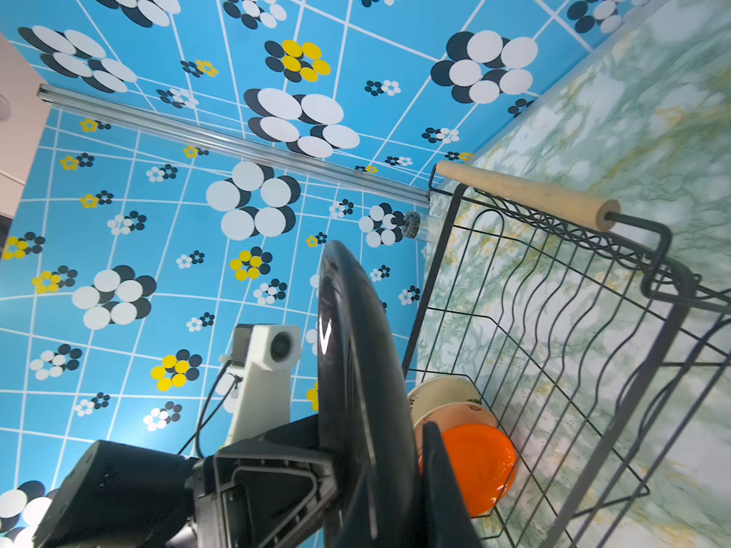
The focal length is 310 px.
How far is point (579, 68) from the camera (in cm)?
47.4
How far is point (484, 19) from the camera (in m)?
0.45
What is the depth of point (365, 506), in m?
0.07
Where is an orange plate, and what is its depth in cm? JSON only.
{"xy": [481, 450], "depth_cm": 45.3}
